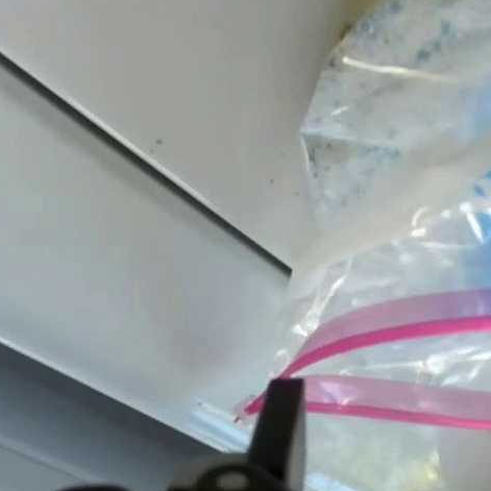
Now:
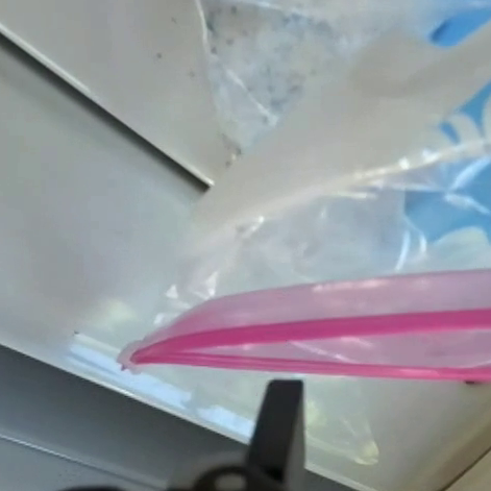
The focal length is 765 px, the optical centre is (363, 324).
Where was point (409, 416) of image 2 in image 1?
[484, 489]
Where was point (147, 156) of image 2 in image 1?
[260, 258]
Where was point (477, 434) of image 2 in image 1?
out of view
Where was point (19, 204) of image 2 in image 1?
[163, 297]
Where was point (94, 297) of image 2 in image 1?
[215, 372]
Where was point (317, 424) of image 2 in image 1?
out of view
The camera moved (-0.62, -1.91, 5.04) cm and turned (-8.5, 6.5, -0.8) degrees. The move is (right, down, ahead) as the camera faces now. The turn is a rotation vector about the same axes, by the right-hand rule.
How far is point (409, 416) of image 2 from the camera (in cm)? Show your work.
In image 1: (484, 489)
Lens distortion: small
Corrected for the turn = (484, 489) rotated by (8.5, -6.5, 0.8) degrees = (393, 373)
Parallax in y = 373 - 416 = -43 px
Pixels from centre = 373 - 324 = 49 px
Depth = (focal length * move down - pixels from centre * move ahead) / parallax = (765 * (-1.91) - 49 * 5.04) / (-43) = (-1461.15 - 246.96) / (-43) = -1708.11 / (-43) = 39.7 cm
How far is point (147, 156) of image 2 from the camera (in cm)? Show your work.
In image 1: (260, 258)
Lens distortion: small
Corrected for the turn = (260, 258) rotated by (8.5, -6.5, 0.8) degrees = (168, 136)
Parallax in x = 168 - 147 = 21 px
Pixels from centre = 168 - 363 = -195 px
Depth = (focal length * move right - pixels from centre * move ahead) / parallax = (765 * (-0.62) - (-195) * 5.04) / 21 = (-474.3 - (-982.8)) / 21 = 508.5 / 21 = 24.2 cm
